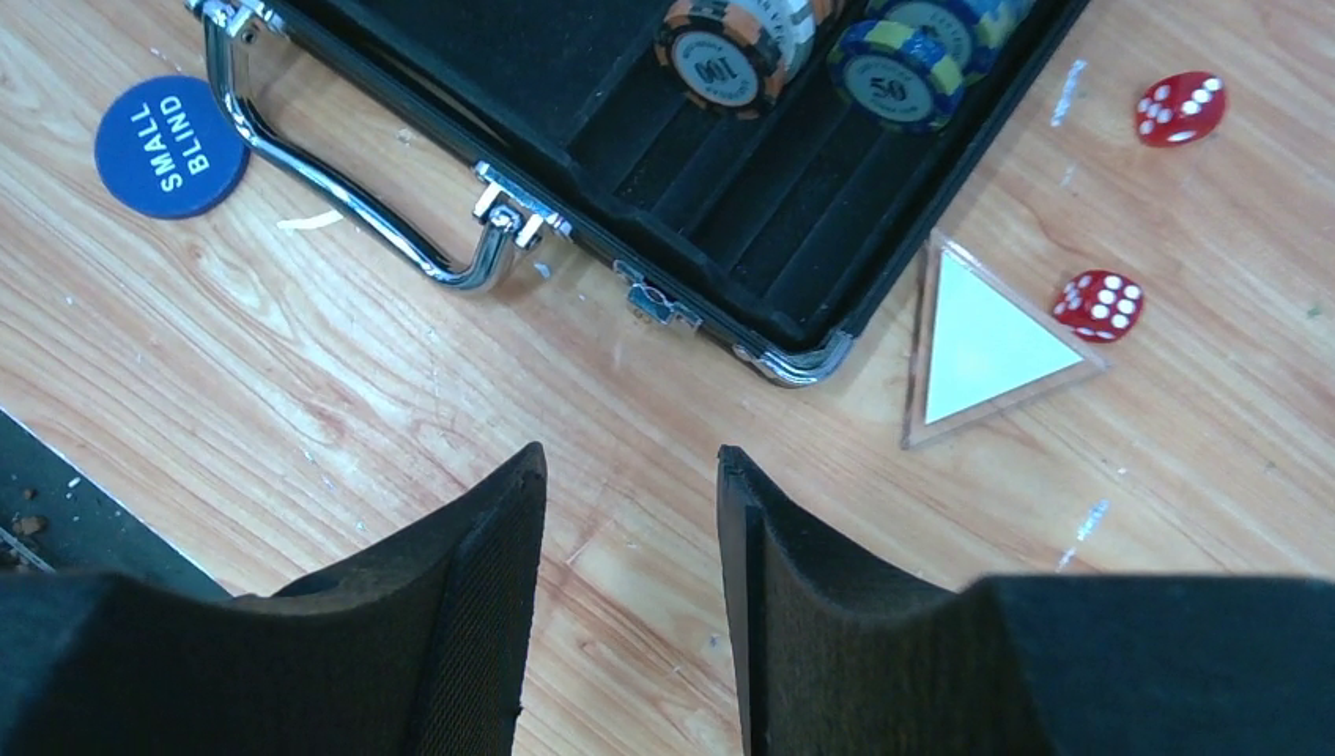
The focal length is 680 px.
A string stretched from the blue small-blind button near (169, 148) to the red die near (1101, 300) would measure 296 mm.
